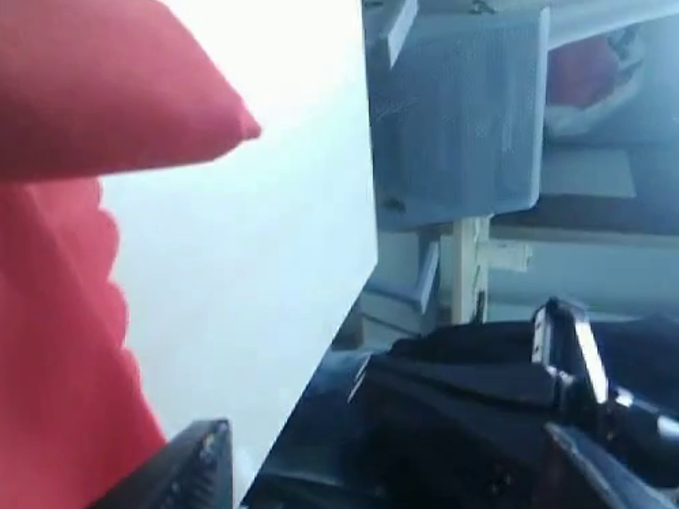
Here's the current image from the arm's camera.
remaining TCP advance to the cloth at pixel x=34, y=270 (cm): 14.3
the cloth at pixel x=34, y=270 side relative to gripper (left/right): left
